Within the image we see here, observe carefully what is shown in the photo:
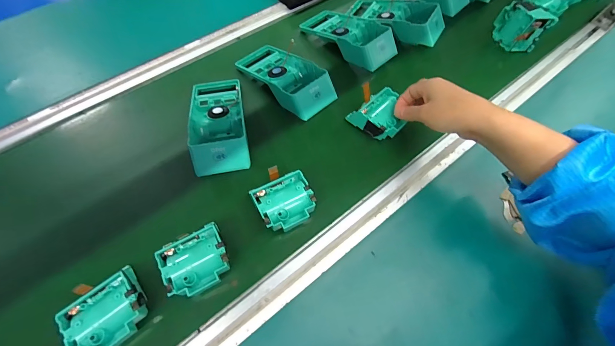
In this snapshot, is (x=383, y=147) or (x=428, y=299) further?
(x=383, y=147)

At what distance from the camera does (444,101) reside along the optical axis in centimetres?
37.1

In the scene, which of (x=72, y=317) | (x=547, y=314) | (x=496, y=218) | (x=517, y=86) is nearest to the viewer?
(x=72, y=317)

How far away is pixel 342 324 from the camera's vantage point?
0.351 meters

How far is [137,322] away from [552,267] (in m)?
0.519

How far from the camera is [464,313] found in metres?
0.367

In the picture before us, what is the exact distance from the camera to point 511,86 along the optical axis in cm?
54.8

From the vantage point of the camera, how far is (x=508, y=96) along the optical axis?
0.536m

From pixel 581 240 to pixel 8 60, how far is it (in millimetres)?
1067

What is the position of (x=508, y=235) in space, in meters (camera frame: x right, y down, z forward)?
(0.279, 0.086, 0.421)

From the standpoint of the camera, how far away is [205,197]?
418 millimetres

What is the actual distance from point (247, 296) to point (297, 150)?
0.721 feet

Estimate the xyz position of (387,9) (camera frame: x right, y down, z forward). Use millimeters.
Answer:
(165, -341, 608)

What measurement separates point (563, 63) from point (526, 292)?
461 mm

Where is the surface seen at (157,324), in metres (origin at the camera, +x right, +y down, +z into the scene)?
(-0.182, 0.184, 0.351)

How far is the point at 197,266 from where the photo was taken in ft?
1.110

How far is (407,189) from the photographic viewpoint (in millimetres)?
434

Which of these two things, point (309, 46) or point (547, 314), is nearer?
point (547, 314)

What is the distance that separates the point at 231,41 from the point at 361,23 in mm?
259

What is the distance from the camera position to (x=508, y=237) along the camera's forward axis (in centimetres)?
41.9

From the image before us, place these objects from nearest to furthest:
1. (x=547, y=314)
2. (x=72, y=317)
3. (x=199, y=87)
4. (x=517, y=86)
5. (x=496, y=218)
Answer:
(x=72, y=317), (x=547, y=314), (x=496, y=218), (x=199, y=87), (x=517, y=86)

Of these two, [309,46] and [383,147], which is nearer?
[383,147]

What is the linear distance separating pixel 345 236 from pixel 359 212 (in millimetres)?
41
